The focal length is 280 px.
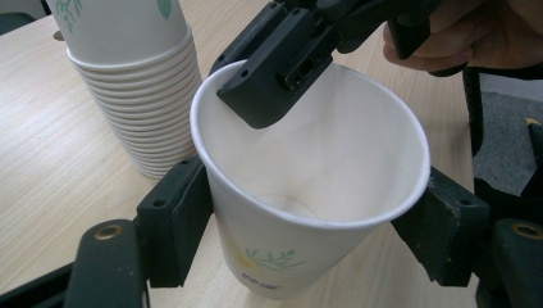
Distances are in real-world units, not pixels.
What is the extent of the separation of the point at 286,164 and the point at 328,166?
1.8 cm

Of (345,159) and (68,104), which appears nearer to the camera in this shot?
(345,159)

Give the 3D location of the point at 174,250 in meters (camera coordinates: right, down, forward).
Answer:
(-0.024, 0.024, 0.069)

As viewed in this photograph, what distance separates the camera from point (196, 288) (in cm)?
17.0

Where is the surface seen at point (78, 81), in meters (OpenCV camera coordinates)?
(-0.221, -0.083, 0.315)

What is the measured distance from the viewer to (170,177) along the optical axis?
80 mm

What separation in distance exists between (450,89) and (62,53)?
47.5cm

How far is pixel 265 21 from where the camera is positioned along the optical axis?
0.103 m

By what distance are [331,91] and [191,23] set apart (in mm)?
384

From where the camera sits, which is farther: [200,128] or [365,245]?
[365,245]

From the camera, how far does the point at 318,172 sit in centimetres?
11.5

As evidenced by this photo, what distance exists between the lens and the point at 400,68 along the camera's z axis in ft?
1.091

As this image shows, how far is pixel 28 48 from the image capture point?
36.5 cm

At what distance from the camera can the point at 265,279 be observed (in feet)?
0.298

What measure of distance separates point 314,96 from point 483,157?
1.275 metres

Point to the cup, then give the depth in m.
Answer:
(307, 193), 0.124 m

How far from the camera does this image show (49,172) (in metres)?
0.229

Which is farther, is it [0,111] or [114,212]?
[0,111]
